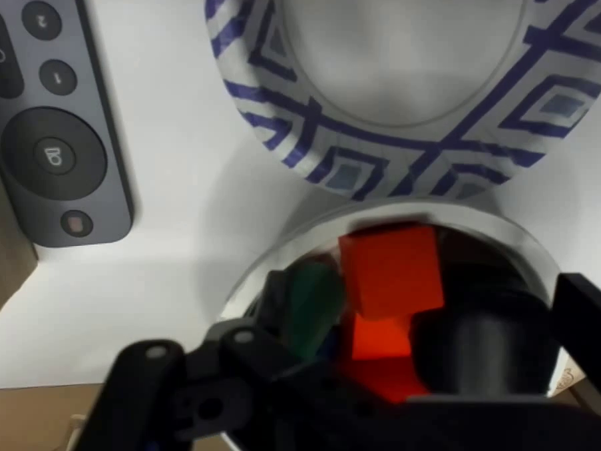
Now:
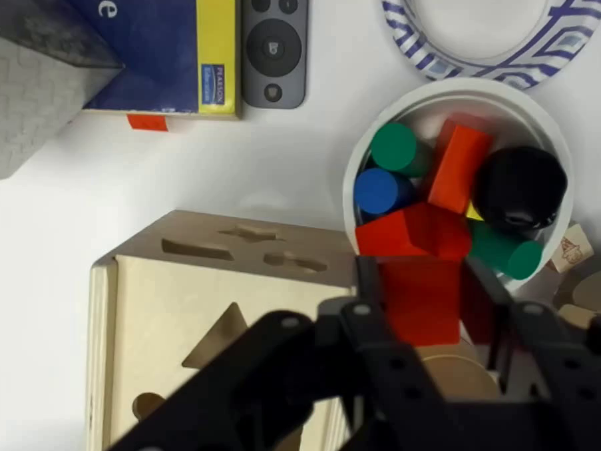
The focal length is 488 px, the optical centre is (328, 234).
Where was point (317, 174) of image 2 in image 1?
[185, 315]
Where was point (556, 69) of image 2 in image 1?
[538, 155]
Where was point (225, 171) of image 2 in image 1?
[38, 332]
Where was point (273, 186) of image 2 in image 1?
[121, 338]
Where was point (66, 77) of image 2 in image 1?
out of view
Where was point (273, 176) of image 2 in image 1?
[116, 327]
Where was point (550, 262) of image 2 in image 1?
hidden
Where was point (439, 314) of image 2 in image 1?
moved
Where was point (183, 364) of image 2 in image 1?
out of view
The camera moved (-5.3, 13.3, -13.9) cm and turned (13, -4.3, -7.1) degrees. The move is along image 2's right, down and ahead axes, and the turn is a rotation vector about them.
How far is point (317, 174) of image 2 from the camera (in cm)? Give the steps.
Same point in image 1: (185, 315)
Lens distortion: small
With the camera's turn undone = (185, 315) rotated by (-13, 4.3, 7.1) degrees = (200, 415)
Disparity in y = 415 - 174 = 241 px
Pixels from centre = 415 - 234 = 181 px
Depth = (focal length * move down - pixels from centre * move ahead) / disparity = (488 * 13.3 - 181 * (-13.9)) / 241 = (6490.4 - (-2515.9)) / 241 = 9006.3 / 241 = 37.4 cm
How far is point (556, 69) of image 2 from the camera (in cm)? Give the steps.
Same point in image 1: (538, 155)
Lens distortion: small
With the camera's turn undone = (538, 155) rotated by (-13, 4.3, 7.1) degrees = (583, 295)
Disparity in y = 295 - 69 = 226 px
Pixels from centre = 295 - 234 = 61 px
Depth = (focal length * move down - pixels from centre * move ahead) / disparity = (488 * 13.3 - 61 * (-13.9)) / 226 = (6490.4 - (-847.9)) / 226 = 7338.3 / 226 = 32.5 cm
